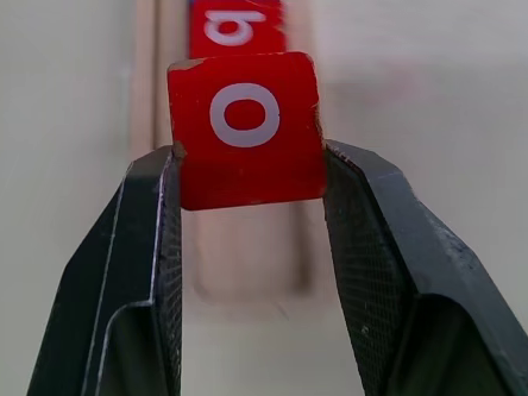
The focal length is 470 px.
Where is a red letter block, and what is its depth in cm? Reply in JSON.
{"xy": [249, 143], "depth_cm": 9.7}
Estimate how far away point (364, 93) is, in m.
0.153
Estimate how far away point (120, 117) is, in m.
0.148
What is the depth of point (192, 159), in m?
0.097
